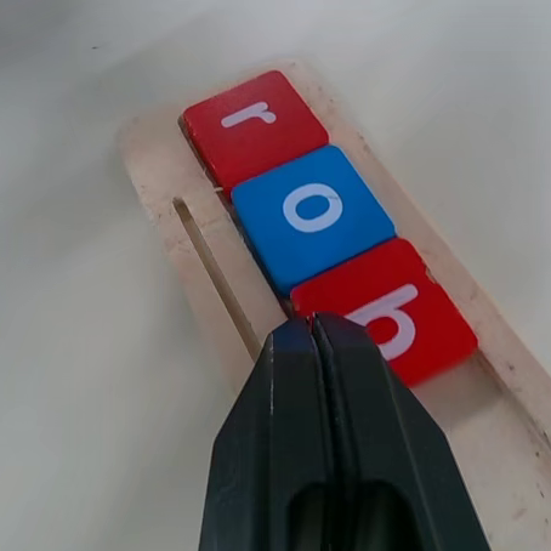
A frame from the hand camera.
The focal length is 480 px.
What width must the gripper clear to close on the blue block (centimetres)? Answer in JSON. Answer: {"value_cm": 3.2}
